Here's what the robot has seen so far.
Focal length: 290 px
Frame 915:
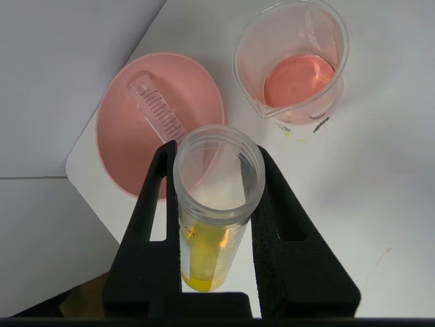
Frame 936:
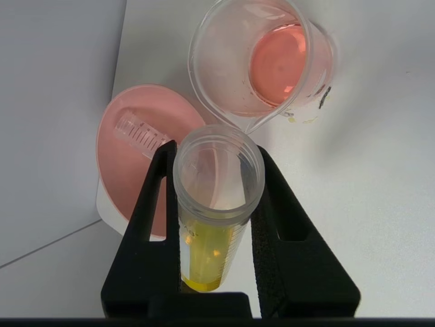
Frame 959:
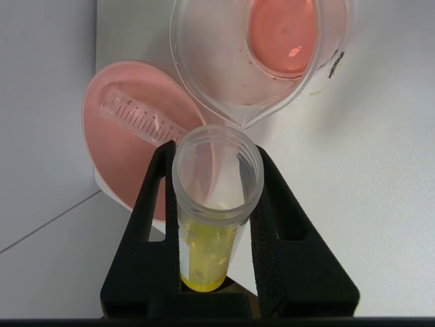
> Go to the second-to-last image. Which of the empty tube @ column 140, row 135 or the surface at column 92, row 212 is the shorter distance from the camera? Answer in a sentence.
Comparing how far the empty tube @ column 140, row 135 and the surface at column 92, row 212 are from the camera, the nearer is the empty tube @ column 140, row 135.
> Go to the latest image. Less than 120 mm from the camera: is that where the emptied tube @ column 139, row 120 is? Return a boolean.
false
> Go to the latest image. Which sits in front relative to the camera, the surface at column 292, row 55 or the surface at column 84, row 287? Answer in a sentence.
When the surface at column 292, row 55 and the surface at column 84, row 287 are compared by distance to the camera, the closer is the surface at column 292, row 55.
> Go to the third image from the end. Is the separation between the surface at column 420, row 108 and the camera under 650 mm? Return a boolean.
true
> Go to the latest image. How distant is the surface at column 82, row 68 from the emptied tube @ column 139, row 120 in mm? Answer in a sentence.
The emptied tube @ column 139, row 120 and the surface at column 82, row 68 sit about 123 mm from each other.
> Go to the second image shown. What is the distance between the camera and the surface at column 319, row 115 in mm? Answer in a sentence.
From where the picture was taken, the surface at column 319, row 115 is about 274 mm away.
